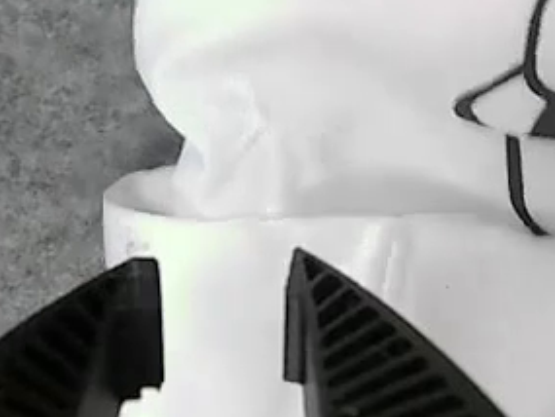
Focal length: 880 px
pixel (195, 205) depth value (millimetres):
195
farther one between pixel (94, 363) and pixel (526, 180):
pixel (526, 180)
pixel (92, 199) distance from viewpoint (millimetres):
209
